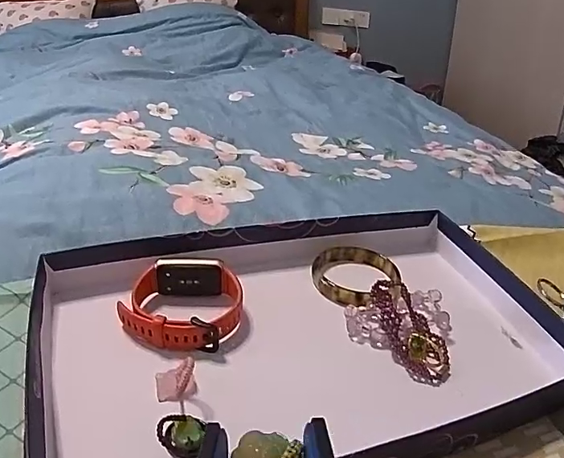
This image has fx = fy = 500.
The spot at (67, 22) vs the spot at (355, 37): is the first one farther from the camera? No.
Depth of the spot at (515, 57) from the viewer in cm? Somewhere near 207.1 centimeters.
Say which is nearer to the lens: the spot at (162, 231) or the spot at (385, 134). Going with the spot at (162, 231).
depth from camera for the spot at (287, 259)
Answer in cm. Maybe 34.6 centimeters.
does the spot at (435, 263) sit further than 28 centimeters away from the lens Yes.
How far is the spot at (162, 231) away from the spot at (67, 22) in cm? About 164.1 centimeters, straight-line.
